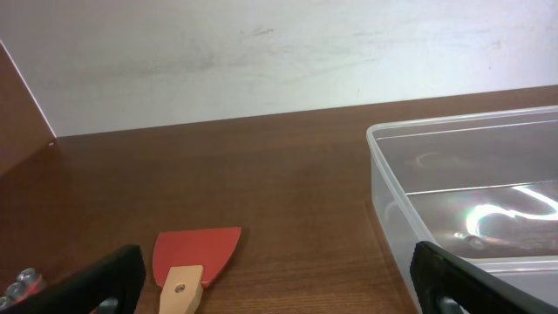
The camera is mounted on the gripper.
From the lens, point (135, 180) is about 45.8 centimeters away.
Point (103, 159) sits 53.4 centimeters from the camera.
The camera depth at point (64, 55) is 55.9 centimeters.
Of point (327, 228) and point (61, 84), the lower depth value goes to point (327, 228).
From the viewpoint of this photo, point (88, 187) is 45.6 centimeters away.
Point (212, 12) appears at a camera distance of 52.1 centimeters.
